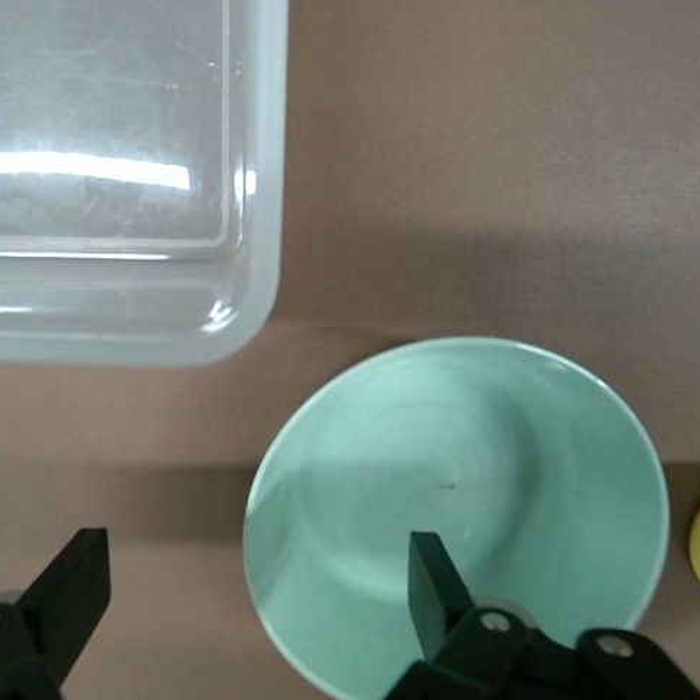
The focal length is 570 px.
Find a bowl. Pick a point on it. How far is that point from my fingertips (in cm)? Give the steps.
Where the fingertips would meet: pixel (257, 570), depth ≈ 16.4 cm
Bowl: pixel (463, 481), depth ≈ 20.1 cm
Ahead = object depth - fingertip depth = 20.1 - 16.4 = 3.7 cm
Right of the fingertips ≈ 7.1 cm
Down from the fingertips ≈ -1.7 cm
Total distance = sqrt(ahead^2 + right^2 + down^2) = sqrt(3.7^2 + 7.1^2 + (-1.7)^2) = 8.2 cm
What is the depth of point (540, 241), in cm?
18.5
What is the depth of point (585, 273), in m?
0.19
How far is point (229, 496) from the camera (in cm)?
20.1
